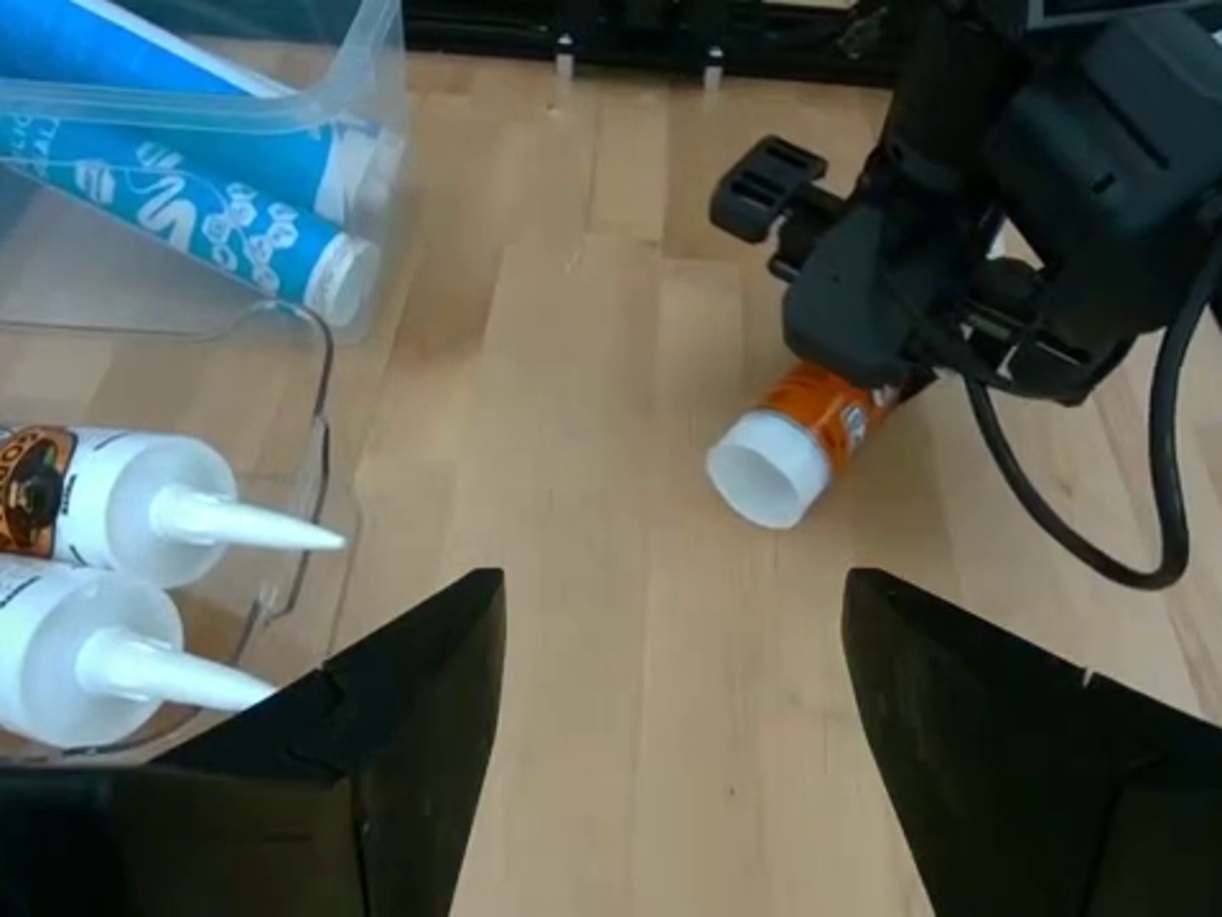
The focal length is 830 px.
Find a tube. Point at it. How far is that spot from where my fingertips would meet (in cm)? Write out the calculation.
Where the fingertips would meet: pixel (682, 612), depth ≈ 11.0 cm
Tube: pixel (34, 645), depth ≈ 22.2 cm
Forward = object depth - fingertip depth = 22.2 - 11.0 = 11.2 cm
Right of the fingertips ≈ -16.5 cm
Down from the fingertips ≈ 2.9 cm
Straight-line distance = √(forward² + right² + down²) = √(11.2² + (-16.5)² + 2.9²) = 20.2 cm
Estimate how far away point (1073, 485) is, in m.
0.42
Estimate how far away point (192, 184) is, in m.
0.41
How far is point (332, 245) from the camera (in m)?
0.42
